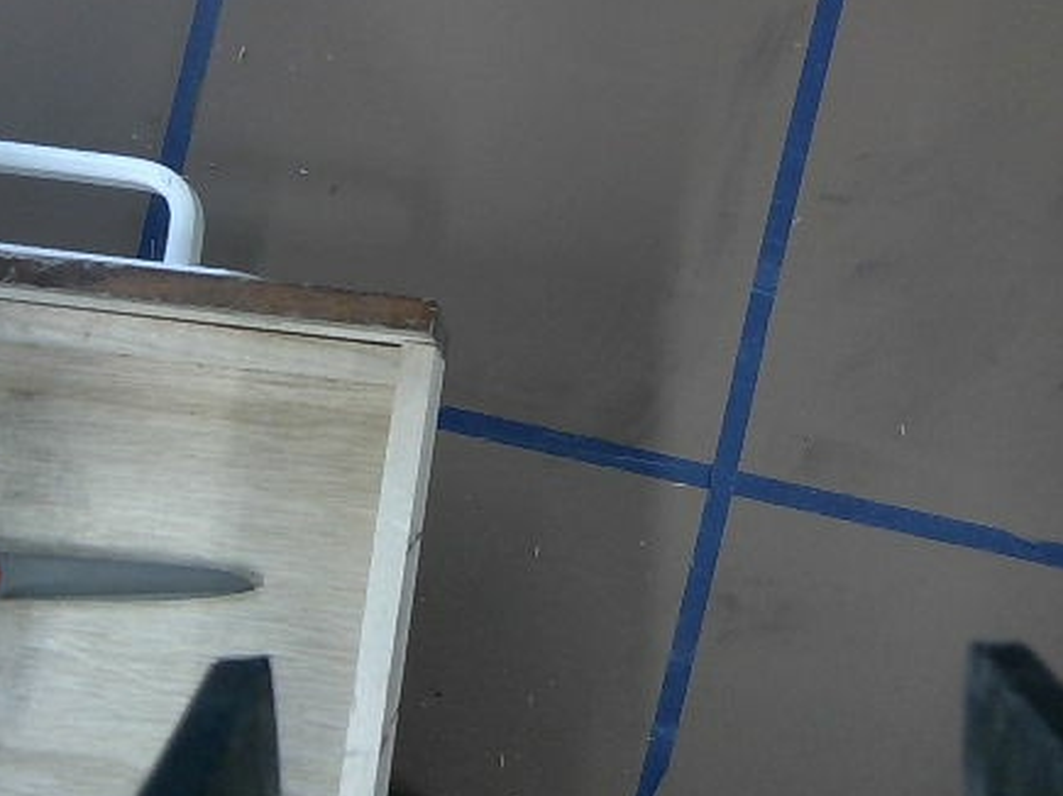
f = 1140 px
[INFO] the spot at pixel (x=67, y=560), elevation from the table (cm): 11
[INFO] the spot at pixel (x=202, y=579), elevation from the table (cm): 11
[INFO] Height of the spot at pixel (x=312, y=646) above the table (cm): 11
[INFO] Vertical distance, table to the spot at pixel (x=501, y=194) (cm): 0
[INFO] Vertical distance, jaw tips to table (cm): 30
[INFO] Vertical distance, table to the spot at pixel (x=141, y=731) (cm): 12
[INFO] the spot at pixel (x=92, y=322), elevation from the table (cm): 13
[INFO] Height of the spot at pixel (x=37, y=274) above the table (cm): 16
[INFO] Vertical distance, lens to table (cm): 46
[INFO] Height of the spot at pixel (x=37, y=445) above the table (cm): 10
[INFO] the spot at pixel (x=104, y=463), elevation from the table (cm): 11
